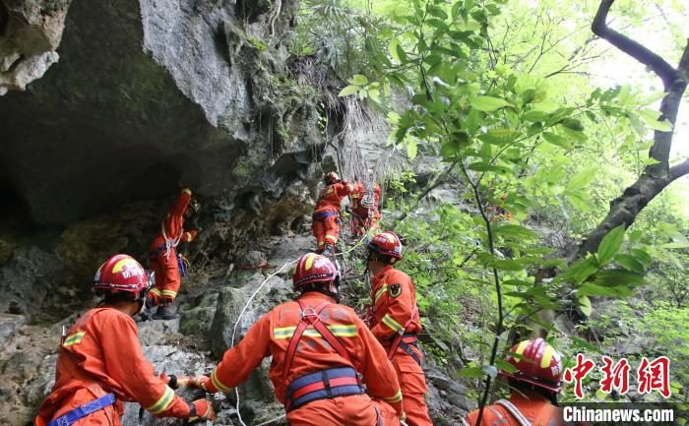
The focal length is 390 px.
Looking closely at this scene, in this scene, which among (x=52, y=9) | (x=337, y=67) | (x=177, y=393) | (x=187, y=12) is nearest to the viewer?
(x=52, y=9)

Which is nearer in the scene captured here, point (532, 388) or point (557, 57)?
point (532, 388)

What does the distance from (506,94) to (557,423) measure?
6.75 ft

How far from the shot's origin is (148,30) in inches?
161

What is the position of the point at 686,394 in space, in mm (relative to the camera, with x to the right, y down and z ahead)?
(4557, 2413, 5191)

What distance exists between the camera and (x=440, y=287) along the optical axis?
19.2ft

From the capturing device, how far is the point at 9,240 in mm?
5668

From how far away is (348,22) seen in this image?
6.95 metres

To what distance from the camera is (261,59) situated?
6.27m

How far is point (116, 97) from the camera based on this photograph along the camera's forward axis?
4484 millimetres

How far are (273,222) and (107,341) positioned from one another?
7349mm

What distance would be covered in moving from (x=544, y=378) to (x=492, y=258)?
4.74 feet

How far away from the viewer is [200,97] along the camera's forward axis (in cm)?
494

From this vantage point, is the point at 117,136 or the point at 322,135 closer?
the point at 117,136

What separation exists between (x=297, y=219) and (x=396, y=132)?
369 inches

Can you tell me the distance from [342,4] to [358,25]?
2.17ft

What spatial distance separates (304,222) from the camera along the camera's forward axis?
36.7ft

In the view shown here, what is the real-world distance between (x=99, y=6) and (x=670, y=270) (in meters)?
11.0

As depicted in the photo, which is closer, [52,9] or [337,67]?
[52,9]

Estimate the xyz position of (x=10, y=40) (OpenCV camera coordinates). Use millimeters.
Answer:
(-2204, -1136, 2570)

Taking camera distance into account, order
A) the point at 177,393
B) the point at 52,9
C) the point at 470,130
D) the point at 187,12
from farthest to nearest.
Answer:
the point at 187,12 → the point at 177,393 → the point at 52,9 → the point at 470,130

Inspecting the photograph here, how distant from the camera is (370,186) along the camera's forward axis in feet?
30.2

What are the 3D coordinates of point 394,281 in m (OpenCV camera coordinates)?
(0.53, 0.73, 4.12)
